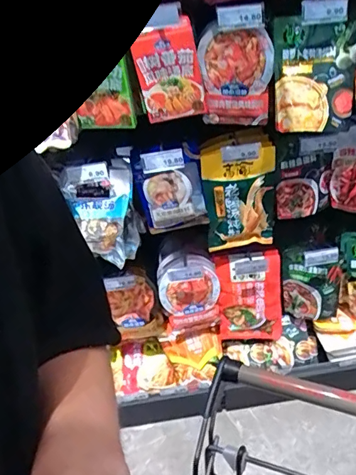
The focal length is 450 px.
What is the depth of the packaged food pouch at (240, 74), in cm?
102.4
